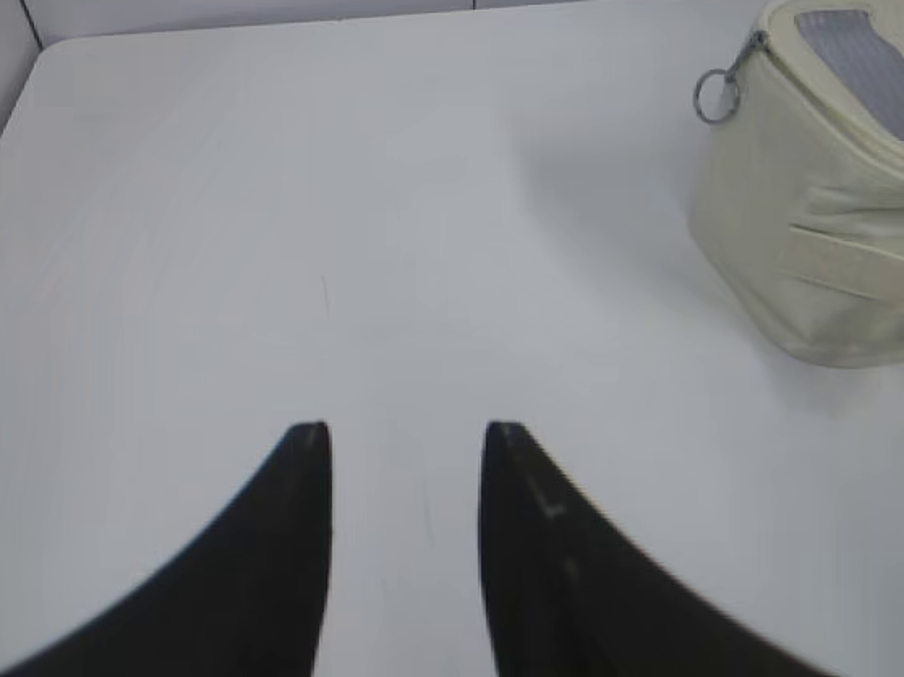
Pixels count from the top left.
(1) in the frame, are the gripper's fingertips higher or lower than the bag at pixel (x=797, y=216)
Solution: lower
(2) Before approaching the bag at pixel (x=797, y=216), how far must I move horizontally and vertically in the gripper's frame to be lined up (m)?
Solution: 0.188m right, 0.039m down
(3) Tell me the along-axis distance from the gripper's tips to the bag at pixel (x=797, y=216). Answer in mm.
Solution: 261mm
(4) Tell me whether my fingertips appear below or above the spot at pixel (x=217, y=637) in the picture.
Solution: above
